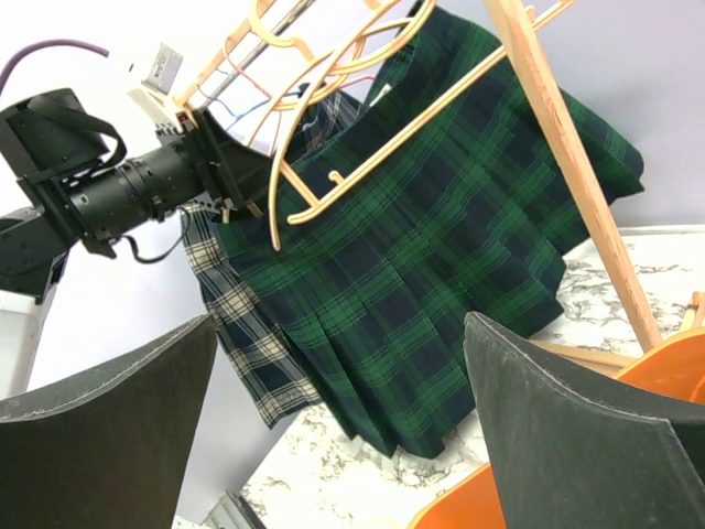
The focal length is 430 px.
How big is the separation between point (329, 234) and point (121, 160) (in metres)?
0.224

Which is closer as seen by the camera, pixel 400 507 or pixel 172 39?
pixel 400 507

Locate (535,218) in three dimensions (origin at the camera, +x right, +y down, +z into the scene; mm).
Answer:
(257, -68, 613)

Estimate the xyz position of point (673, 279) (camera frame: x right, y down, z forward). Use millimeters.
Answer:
(453, 18, 608)

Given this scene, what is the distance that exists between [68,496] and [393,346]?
48.6cm

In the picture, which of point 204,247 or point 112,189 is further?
point 204,247

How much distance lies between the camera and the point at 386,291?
0.541 meters

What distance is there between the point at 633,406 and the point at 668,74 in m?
0.648

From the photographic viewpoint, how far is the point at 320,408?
87.6cm

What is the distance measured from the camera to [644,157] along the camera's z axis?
631 millimetres

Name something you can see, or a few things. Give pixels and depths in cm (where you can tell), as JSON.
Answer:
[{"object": "skirt", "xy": [441, 254], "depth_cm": 55.6}, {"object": "hanger", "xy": [314, 88]}]

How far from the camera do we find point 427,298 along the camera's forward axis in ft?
1.851

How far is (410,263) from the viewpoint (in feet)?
1.802

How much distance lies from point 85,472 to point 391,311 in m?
0.478

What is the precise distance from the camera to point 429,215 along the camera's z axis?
54.3cm

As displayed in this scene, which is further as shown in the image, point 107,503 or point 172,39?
point 172,39

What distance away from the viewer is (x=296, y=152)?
62.4cm

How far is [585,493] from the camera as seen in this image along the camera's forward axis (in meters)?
0.071
